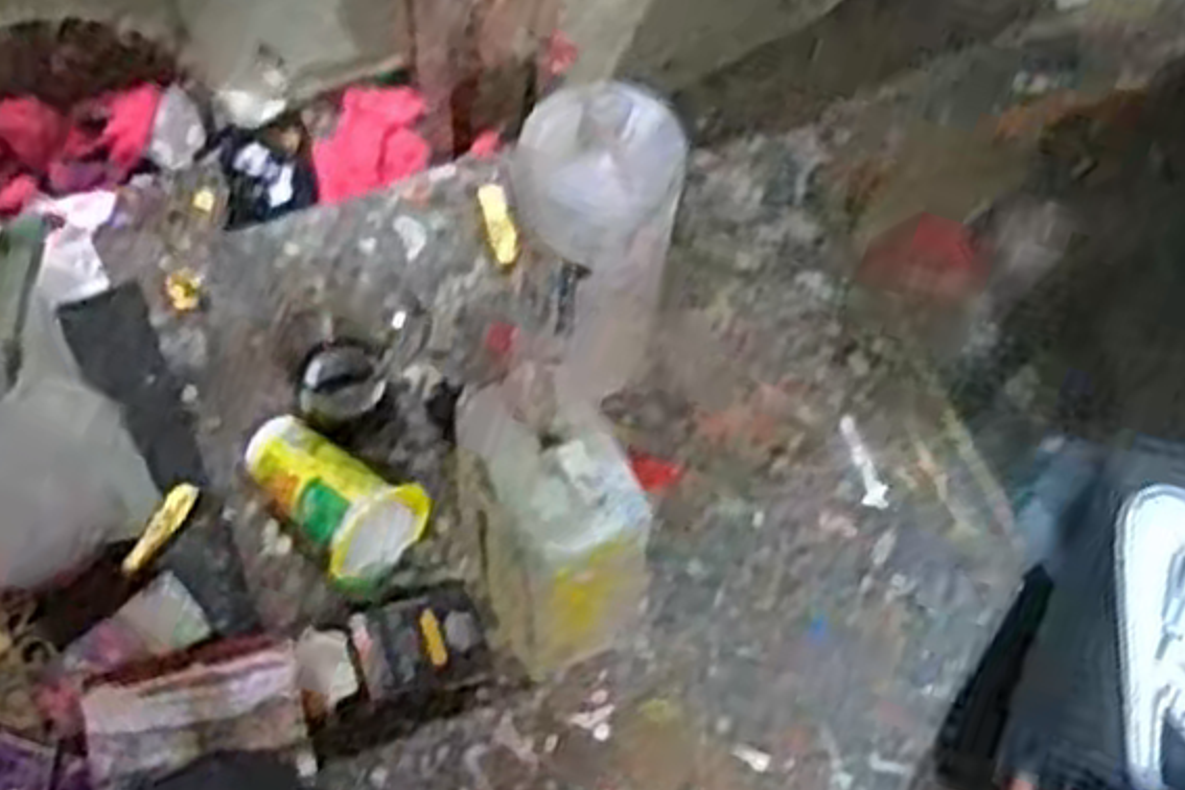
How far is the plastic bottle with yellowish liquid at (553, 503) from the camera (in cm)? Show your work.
Endpoints: (495, 380), (608, 650)
Real span ≈ 15.1 cm
Span in the image = √((608 - 495)² + (650 - 380)²) = 293 px
Focal length ≈ 1530 px
Distance from the camera = focal length · real span / span in the image = 1530 · 15.1 / 293 = 78.8 cm
